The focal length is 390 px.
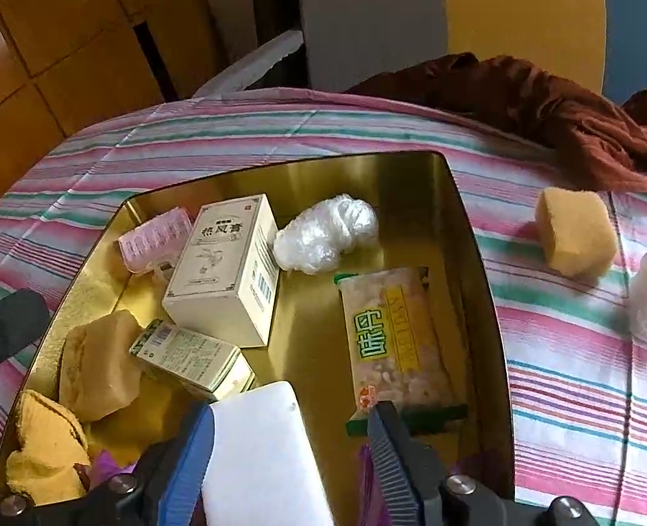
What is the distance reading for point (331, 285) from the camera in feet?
0.87

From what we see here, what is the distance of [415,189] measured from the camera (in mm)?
293

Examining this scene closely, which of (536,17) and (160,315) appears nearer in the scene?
(160,315)

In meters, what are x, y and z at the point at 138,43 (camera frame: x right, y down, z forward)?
(-0.545, -0.702, 0.957)

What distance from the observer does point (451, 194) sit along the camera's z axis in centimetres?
24.3

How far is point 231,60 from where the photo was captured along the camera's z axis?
1.35 metres

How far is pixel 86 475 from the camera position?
0.17 m

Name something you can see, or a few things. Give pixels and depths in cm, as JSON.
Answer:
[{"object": "purple packet", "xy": [371, 509], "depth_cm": 14.0}, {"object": "white block", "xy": [268, 484], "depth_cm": 15.4}, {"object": "gold tin", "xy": [478, 270], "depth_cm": 19.2}]

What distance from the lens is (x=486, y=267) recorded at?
0.840 ft

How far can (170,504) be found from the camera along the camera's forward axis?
0.225 feet

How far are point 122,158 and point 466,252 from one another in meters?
0.51

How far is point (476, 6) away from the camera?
2.224 ft

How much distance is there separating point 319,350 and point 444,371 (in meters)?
0.08

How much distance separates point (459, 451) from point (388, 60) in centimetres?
91.5

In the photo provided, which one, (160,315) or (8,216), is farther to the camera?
(8,216)

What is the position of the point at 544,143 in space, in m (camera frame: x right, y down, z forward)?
(0.226, -0.126, 0.336)

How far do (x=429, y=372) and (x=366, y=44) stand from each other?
90.5cm

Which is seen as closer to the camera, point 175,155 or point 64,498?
point 64,498
